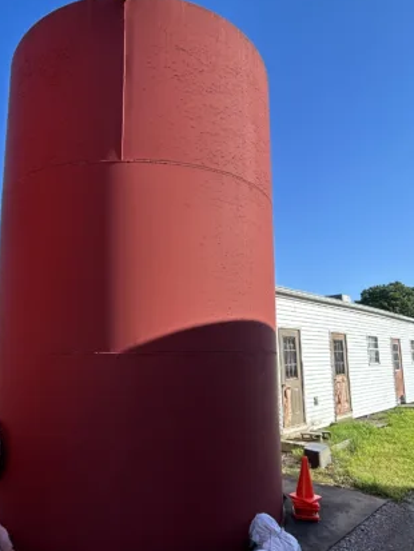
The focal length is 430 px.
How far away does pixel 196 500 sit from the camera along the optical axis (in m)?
3.85

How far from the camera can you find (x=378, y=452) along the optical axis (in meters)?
8.98

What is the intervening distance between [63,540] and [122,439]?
1087mm

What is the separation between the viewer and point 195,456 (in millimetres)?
3898

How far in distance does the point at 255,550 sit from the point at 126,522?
1337 mm

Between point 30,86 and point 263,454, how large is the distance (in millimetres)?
4779

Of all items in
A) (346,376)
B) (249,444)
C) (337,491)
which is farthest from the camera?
(346,376)

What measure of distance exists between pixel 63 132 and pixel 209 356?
271cm

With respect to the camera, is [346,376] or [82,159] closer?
[82,159]

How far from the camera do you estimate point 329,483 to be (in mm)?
6902

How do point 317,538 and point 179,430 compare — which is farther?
point 317,538

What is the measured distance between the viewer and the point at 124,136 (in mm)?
4228

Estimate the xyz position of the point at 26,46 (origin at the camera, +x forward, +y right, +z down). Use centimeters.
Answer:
(494, -212, -266)

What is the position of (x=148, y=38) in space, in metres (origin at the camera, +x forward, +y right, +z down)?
(4.47, -0.61, -2.42)

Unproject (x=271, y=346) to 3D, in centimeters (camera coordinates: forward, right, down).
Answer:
(505, 73, 83)

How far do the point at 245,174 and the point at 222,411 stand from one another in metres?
2.57

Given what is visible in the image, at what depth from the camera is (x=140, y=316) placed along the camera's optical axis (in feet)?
12.9

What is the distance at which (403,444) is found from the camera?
9825 millimetres

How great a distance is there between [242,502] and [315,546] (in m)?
1.14

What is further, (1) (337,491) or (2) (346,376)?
(2) (346,376)

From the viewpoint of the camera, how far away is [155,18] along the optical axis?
4.53m

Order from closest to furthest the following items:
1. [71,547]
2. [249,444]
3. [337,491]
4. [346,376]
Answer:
[71,547], [249,444], [337,491], [346,376]

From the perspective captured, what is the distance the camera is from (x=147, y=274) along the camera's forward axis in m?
4.01
